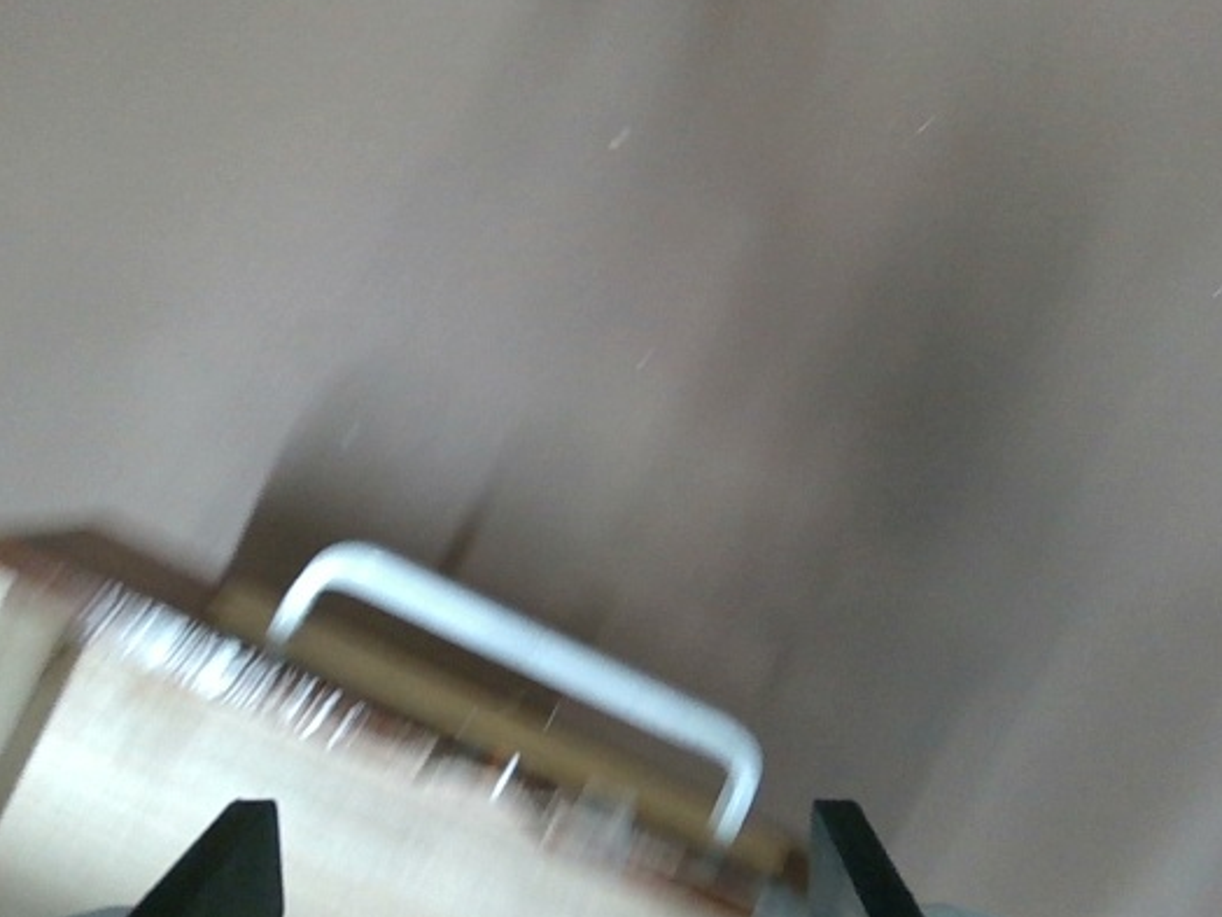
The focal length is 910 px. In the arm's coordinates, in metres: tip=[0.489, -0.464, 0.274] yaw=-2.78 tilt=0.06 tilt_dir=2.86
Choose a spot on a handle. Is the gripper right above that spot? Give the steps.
Handle: pixel (546, 661)
Spot straight below the gripper: (552, 553)
Gap right in the image ≈ -0.002 m
Gap up in the image ≈ -0.015 m
Image right, in the arm's axes = (cos(yaw), sin(yaw)) = (cos(-2.78), sin(-2.78)) = (-0.935, -0.354)
Image up, in the arm's axes = (-sin(yaw), cos(yaw)) = (0.354, -0.935)
Move = gap right × image right + gap up × image up = -0.002 × (-0.935, -0.354) + (-0.015) × (0.354, -0.935) = (-0.003, 0.015) m
Target = tip + move = (0.489, -0.464) + (-0.003, 0.015) = (0.486, -0.449) m
Length of the move = √((-0.003)² + 0.015²) = 0.015 m
Lined up (within 0.02 m)? 0.015 < 0.02, so yes
